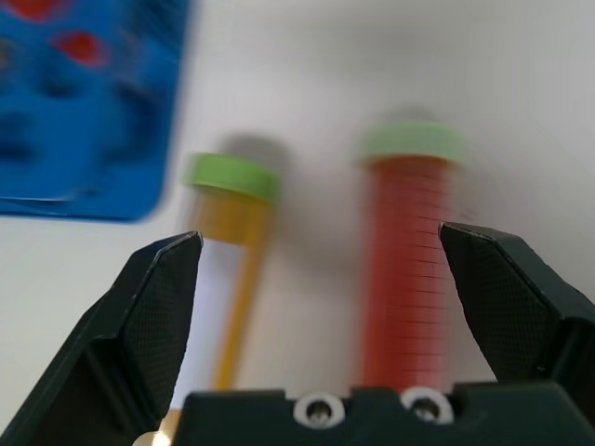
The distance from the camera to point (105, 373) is 60 mm.
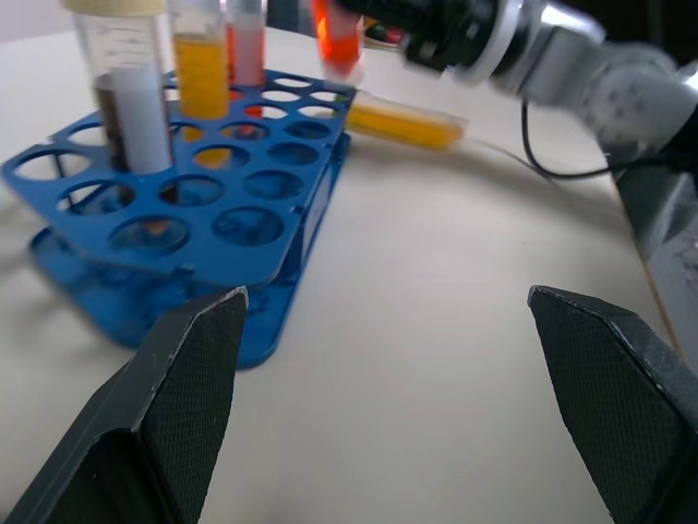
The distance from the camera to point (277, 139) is 242 mm.
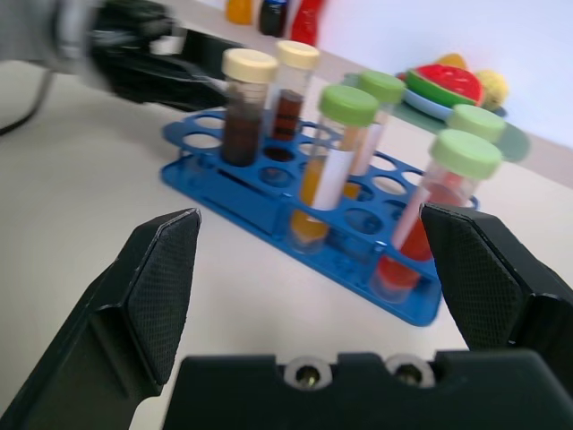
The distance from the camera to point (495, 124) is 230 mm.
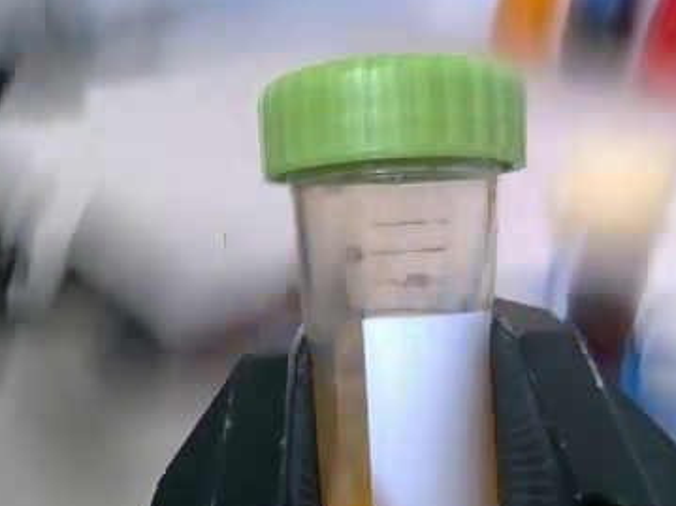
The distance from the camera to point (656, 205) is 197 mm.
